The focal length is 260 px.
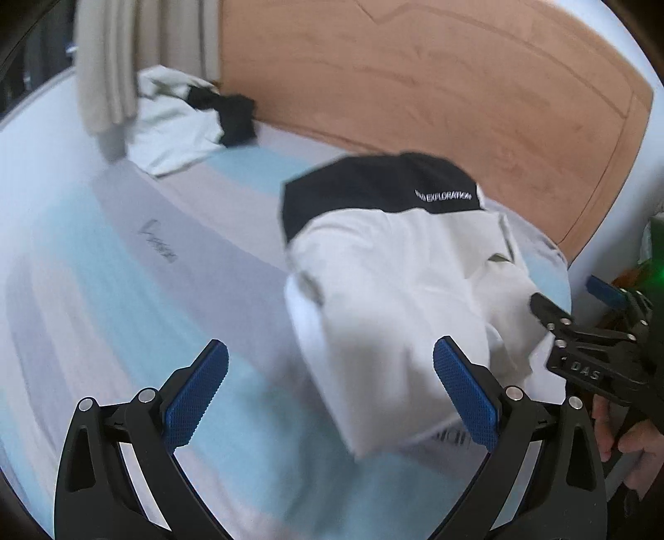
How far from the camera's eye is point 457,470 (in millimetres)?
224

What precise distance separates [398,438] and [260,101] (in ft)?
2.877

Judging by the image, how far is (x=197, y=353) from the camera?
1.038 feet

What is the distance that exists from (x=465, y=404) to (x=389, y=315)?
105 millimetres

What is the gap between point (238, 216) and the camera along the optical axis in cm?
48.3

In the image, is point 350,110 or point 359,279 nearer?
point 359,279

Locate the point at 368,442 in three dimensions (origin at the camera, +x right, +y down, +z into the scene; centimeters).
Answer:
(3.0, 13.7, 16.9)

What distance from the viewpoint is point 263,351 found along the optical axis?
33.0cm

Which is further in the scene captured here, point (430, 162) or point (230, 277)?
point (230, 277)

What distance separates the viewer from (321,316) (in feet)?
0.663

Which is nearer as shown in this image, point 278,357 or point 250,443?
point 250,443

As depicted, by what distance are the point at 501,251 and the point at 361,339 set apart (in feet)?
0.641

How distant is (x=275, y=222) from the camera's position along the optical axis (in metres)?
0.480

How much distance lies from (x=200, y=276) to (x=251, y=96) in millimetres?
630

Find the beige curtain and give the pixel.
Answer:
(108, 62)

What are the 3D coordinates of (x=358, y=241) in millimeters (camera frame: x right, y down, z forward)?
(23, -23, 211)

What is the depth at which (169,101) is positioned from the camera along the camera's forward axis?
1.750ft

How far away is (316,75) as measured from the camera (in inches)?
20.96

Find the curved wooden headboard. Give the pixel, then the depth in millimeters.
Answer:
[457, 96], 411 millimeters
